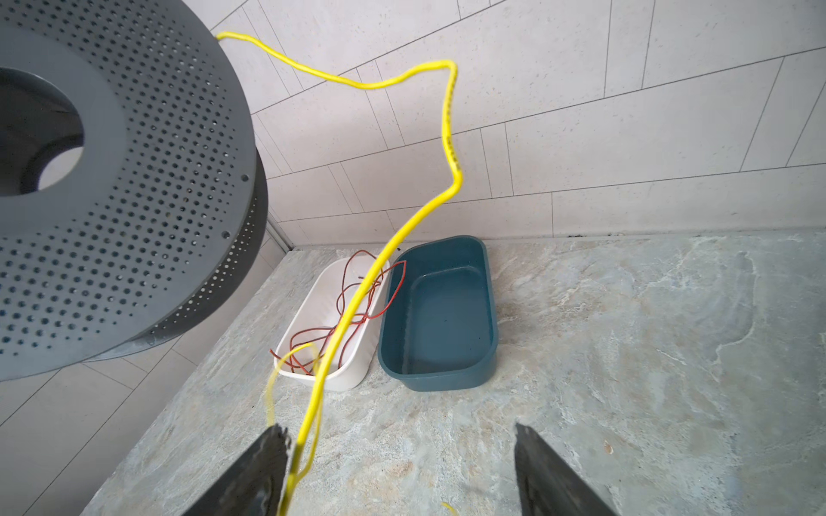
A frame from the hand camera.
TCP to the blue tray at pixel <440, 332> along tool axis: 31.6 centimeters
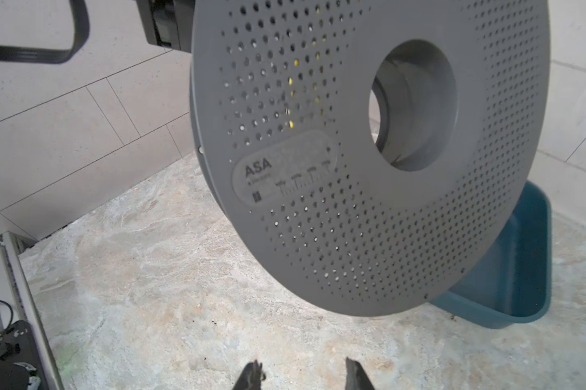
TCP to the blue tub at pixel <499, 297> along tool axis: 24.3 centimeters
